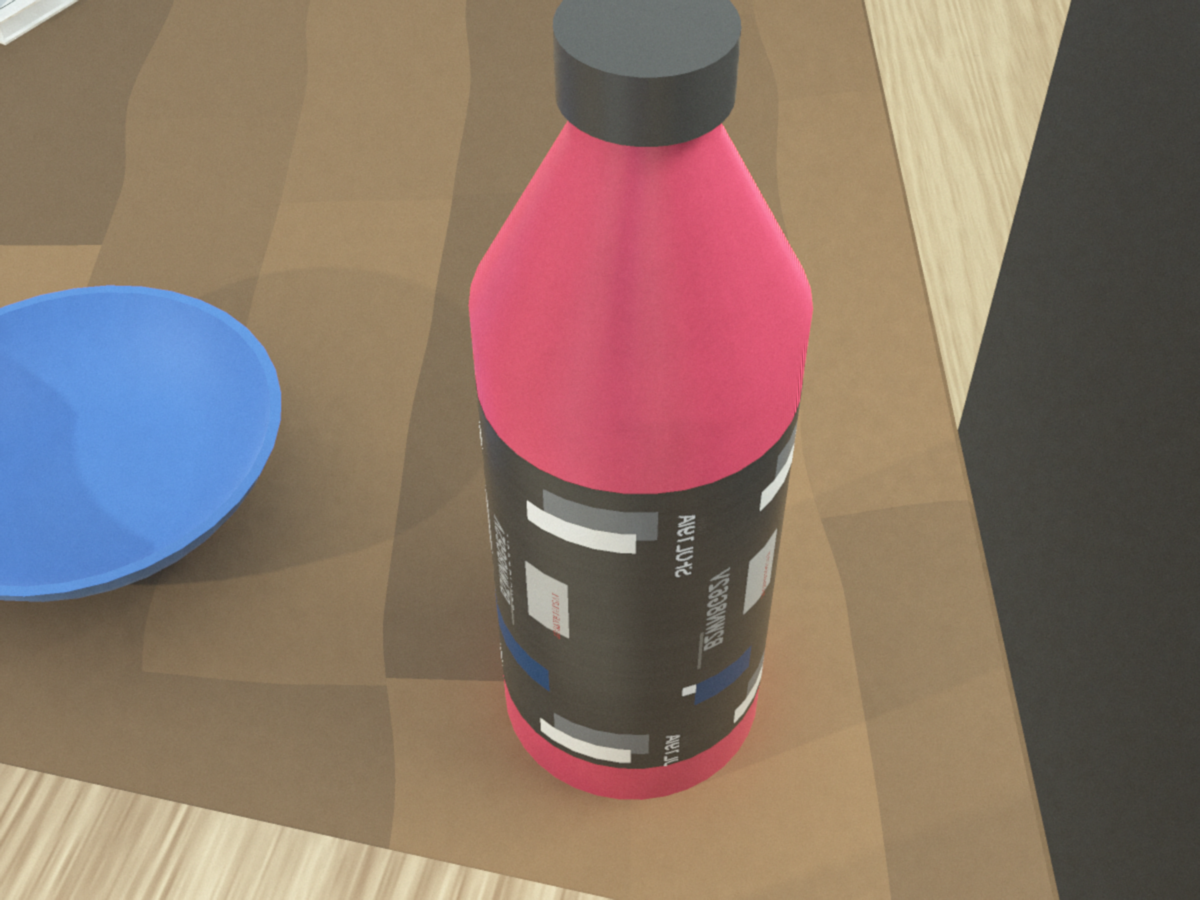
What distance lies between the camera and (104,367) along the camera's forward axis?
1.450ft

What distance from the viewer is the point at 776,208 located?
50.7 cm

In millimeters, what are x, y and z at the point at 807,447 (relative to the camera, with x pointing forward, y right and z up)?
(434, 61, 1)

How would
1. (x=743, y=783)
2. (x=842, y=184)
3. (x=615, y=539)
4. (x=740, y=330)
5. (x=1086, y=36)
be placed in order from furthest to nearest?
1. (x=1086, y=36)
2. (x=842, y=184)
3. (x=743, y=783)
4. (x=615, y=539)
5. (x=740, y=330)

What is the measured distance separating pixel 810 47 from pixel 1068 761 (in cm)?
69.2

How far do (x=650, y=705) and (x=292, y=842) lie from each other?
95 mm

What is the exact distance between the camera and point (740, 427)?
0.266 metres

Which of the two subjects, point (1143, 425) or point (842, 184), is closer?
point (842, 184)

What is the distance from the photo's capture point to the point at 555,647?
1.043ft

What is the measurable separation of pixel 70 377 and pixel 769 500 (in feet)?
0.800

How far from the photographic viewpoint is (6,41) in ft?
1.884

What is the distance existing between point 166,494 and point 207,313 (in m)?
0.055

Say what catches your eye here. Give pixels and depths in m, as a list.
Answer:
- bowl (123,435): 0.432 m

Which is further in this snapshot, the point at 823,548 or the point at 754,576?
the point at 823,548

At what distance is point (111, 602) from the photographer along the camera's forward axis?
0.397m

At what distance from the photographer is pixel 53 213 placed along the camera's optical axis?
1.661 feet

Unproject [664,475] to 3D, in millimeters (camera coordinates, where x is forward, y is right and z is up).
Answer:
(268, 12, -5)

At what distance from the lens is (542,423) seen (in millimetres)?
265
